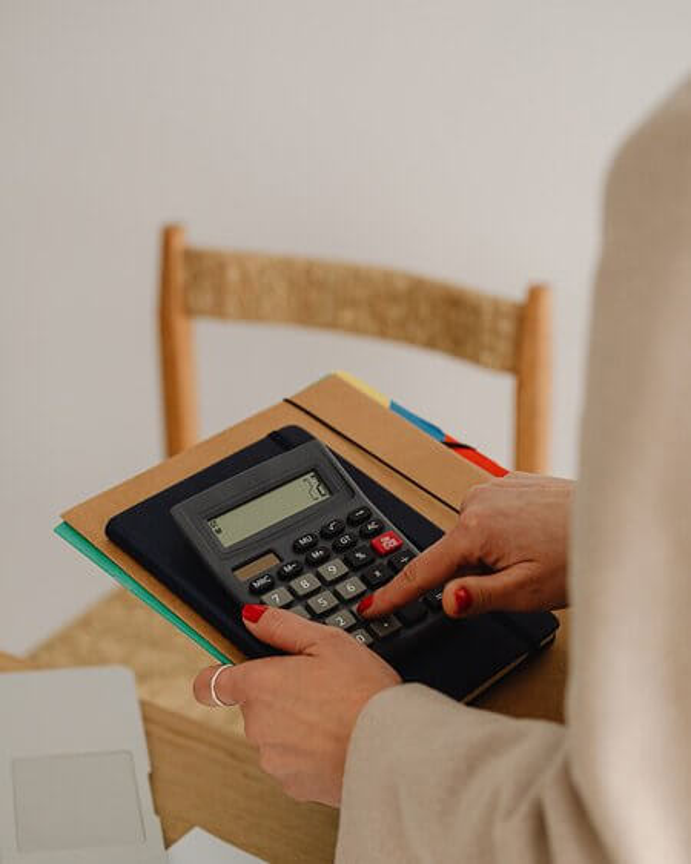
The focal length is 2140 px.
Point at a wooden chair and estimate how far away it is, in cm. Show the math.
Position in the image: (353, 315)
Edge pixels: (160, 296), (550, 352)
Span in pixels = √((550 − 160)² + (352 − 296)²) = 394 px
True span ≈ 36.6 cm
Distance = focal length × true span ÷ span in pixels = 2140 × 36.6 ÷ 394 = 198.8 cm
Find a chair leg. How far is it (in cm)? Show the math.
Position in the image: (177, 346)
Edge pixels: (171, 226), (180, 450)
Span in pixels = √((180 − 171)² + (450 − 226)²) = 224 px
True span ≈ 21.9 cm
Distance = focal length × true span ÷ span in pixels = 2140 × 21.9 ÷ 224 = 209.2 cm
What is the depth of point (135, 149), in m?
2.451
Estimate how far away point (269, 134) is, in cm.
242.0
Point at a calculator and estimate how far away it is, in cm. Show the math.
Position in the image: (306, 545)
Edge pixels: (204, 490), (441, 622)
Span in pixels = √((441 − 204)² + (622 − 490)²) = 271 px
True span ≈ 16.2 cm
Distance = focal length × true span ÷ span in pixels = 2140 × 16.2 ÷ 271 = 127.9 cm
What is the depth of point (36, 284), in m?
2.522
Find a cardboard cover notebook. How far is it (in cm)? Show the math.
Position in the image: (370, 465)
Edge pixels: (71, 511), (555, 622)
Span in pixels = √((555 − 71)² + (622 − 511)²) = 497 px
True span ≈ 30.3 cm
Distance = focal length × true span ÷ span in pixels = 2140 × 30.3 ÷ 497 = 130.5 cm
